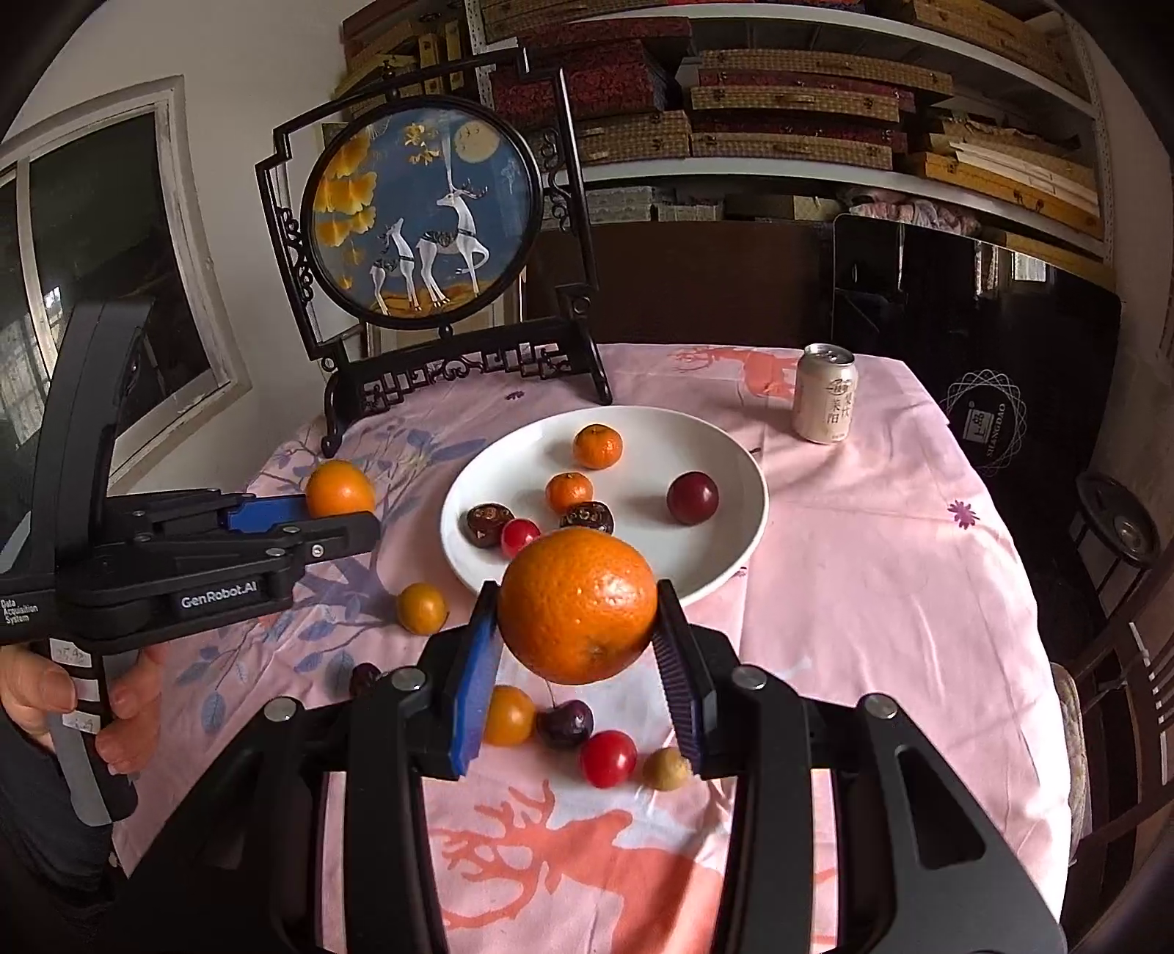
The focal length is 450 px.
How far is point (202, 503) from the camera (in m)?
0.153
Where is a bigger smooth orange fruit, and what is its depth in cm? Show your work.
Location: (577, 601)
Edges: (500, 589), (652, 623)
Span in the image = sqrt((652 - 500)**2 + (623 - 589)**2) = 156 px
Physical span ~ 3.7 cm
Depth = focal length * physical span / span in the image = 450 * 3.7 / 156 = 10.7 cm
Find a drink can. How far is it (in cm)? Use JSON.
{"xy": [825, 379], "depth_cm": 37.3}
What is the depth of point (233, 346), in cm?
104.4
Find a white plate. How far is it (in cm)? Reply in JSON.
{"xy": [666, 445], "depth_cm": 41.9}
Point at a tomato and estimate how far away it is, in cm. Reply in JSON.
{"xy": [609, 753], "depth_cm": 19.4}
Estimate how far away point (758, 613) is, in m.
0.273
